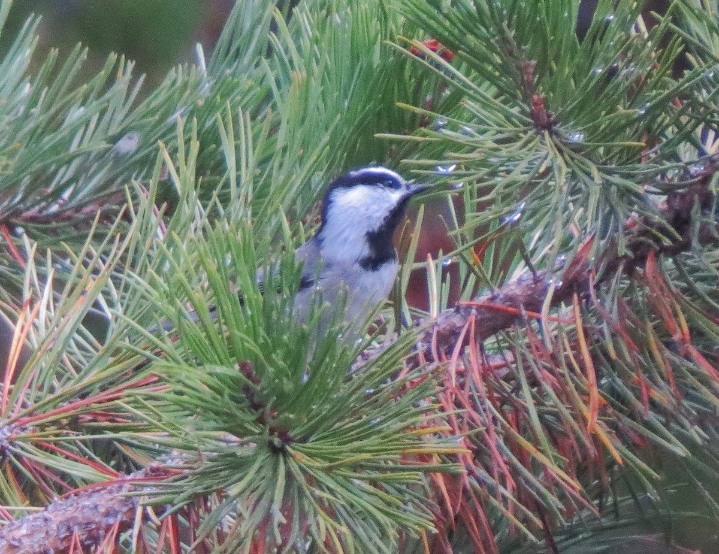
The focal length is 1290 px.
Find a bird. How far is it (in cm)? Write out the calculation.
Position in the image: (349, 245)
Edge pixels: (152, 332), (402, 179)
Span in the image = sqrt((402 - 152)^2 + (332 - 179)^2) = 293 px
True span: about 11.8 cm
Depth = focal length * true span / span in the image = 1290 * 11.8 / 293 = 52.0 cm
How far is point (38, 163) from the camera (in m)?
0.434
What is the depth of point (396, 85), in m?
0.398
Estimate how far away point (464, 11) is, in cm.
33.8
